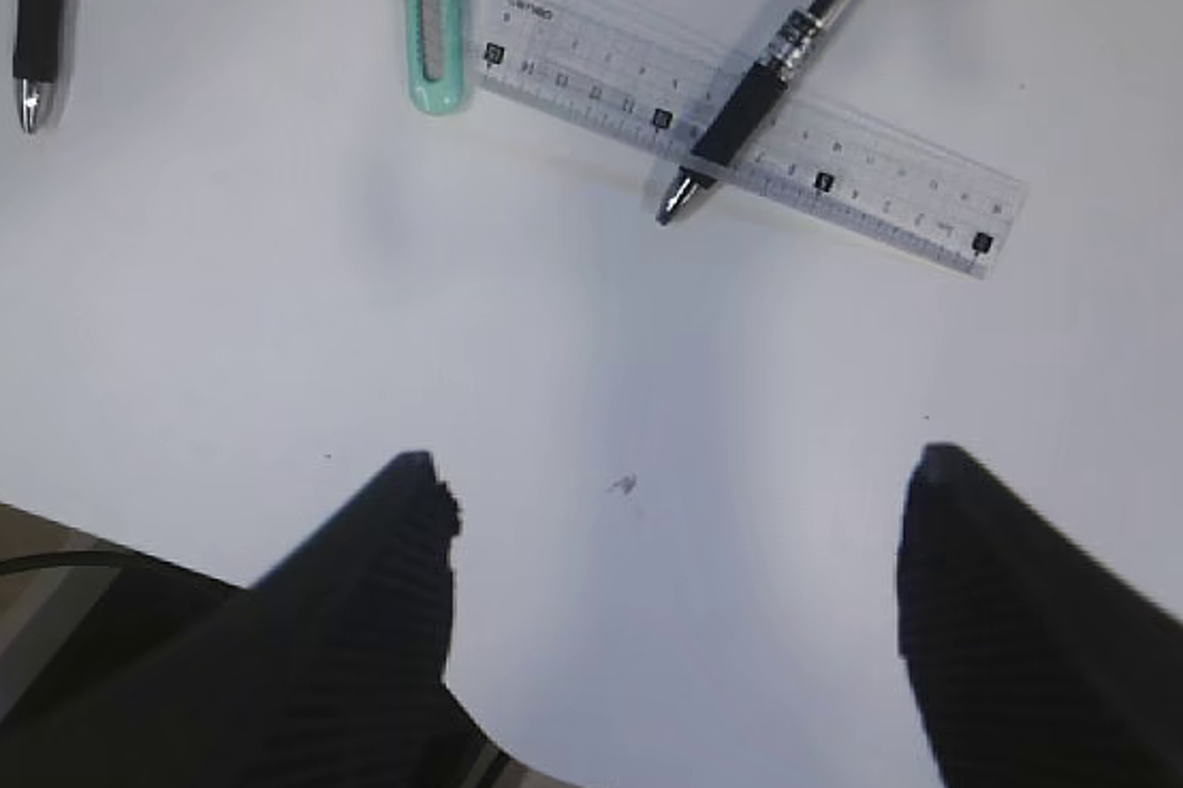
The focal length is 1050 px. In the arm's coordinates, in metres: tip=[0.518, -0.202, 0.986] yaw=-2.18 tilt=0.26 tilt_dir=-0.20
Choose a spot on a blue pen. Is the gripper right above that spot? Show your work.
Blue pen: at (814, 11)
Going straight down, the gripper lands at: (723, 225)
Gap right in the picture ≈ 0.025 m
Gap up in the picture ≈ 0.062 m
Picture right, in the arm's axes = (cos(yaw), sin(yaw)) = (cos(-2.18), sin(-2.18)) = (-0.572, -0.820)
Picture up, in the arm's axes = (-sin(yaw), cos(yaw)) = (0.820, -0.572)
Move = gap right × picture right + gap up × picture up = 0.025 × (-0.572, -0.820) + 0.062 × (0.820, -0.572) = (0.037, -0.056) m
New position = tip + move = (0.518, -0.202) + (0.037, -0.056) = (0.555, -0.258) m
Length of the move = √(0.037² + (-0.056)²) = 0.067 m
Lined up (within 0.02 m)? 0.067 ≥ 0.02, so no
